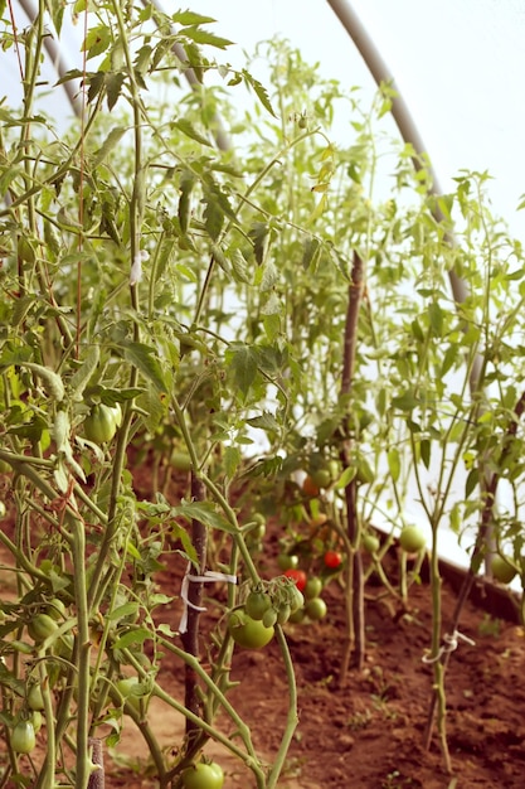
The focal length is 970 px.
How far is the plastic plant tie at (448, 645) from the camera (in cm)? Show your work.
Edge pixels: (421, 661), (472, 639)
True size ~ 11.8 cm
Apparent size = sqrt((472 - 421)**2 + (661 - 639)**2) = 56 px
Distance = focal length * true size / apparent size = 970 * 11.8 / 56 = 204.4 cm
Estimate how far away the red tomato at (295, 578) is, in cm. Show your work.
Edge pixels: (285, 571), (304, 589)
True size ~ 6.2 cm
Apparent size = sqrt((304 - 285)**2 + (589 - 571)**2) = 26 px
Distance = focal length * true size / apparent size = 970 * 6.2 / 26 = 231.3 cm
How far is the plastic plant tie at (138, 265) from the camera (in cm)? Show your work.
Edge pixels: (144, 249), (131, 286)
True size ~ 4.0 cm
Apparent size = sqrt((144 - 131)**2 + (286 - 249)**2) = 39 px
Distance = focal length * true size / apparent size = 970 * 4.0 / 39 = 99.5 cm
